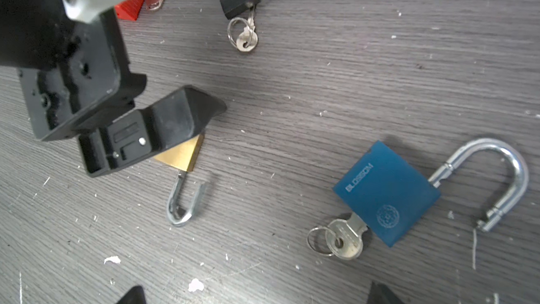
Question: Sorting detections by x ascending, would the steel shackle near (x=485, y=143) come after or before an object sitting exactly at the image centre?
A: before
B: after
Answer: B

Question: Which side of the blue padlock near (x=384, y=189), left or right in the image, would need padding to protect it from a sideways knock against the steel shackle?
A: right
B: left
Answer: A

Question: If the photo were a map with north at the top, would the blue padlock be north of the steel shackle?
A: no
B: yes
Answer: A

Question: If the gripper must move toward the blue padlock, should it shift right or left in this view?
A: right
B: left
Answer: A

